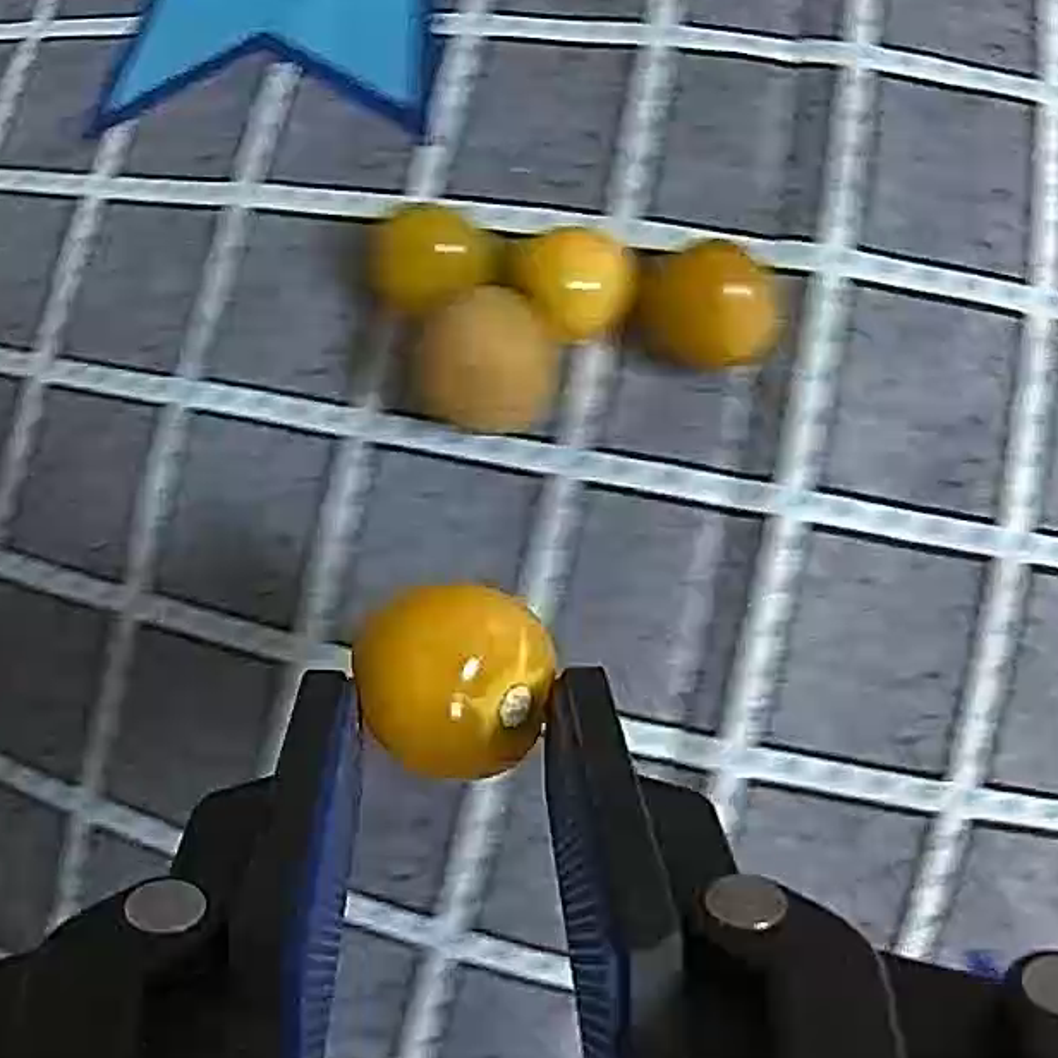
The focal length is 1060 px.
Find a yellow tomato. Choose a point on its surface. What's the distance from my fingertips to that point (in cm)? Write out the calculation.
Where the fingertips would meet: pixel (456, 729), depth: about 12.9 cm
Yellow tomato: pixel (457, 681), depth: about 11.4 cm
Ahead = object depth - fingertip depth = 11.4 - 12.9 = -1.5 cm
Right of the fingertips: about 0.0 cm
Down from the fingertips: about -1.0 cm
Total distance = sqrt(ahead^2 + right^2 + down^2) = sqrt((-1.5)^2 + 0.0^2 + (-1.0)^2) = 1.8 cm
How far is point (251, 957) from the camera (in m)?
0.072
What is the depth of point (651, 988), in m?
0.068
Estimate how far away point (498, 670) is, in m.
0.115
